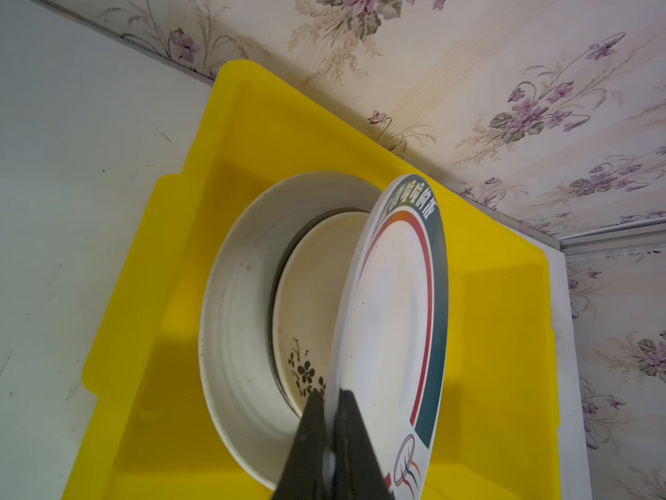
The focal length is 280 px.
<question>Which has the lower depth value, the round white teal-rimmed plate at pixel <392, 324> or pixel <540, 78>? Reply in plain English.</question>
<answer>Of pixel <540, 78> and the round white teal-rimmed plate at pixel <392, 324>, the one nearer the lens is the round white teal-rimmed plate at pixel <392, 324>.</answer>
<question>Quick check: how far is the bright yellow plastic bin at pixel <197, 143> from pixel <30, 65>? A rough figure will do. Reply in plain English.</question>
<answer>Taking depth into account, the bright yellow plastic bin at pixel <197, 143> and pixel <30, 65> are 156 mm apart.</answer>
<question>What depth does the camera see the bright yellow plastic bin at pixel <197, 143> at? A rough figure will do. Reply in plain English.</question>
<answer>The bright yellow plastic bin at pixel <197, 143> lies at roughly 140 mm from the camera.</answer>
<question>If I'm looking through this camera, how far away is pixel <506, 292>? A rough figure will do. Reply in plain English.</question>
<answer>Pixel <506, 292> has a depth from the camera of 335 mm.</answer>
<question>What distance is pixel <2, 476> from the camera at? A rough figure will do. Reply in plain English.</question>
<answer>Pixel <2, 476> has a depth from the camera of 153 mm.</answer>
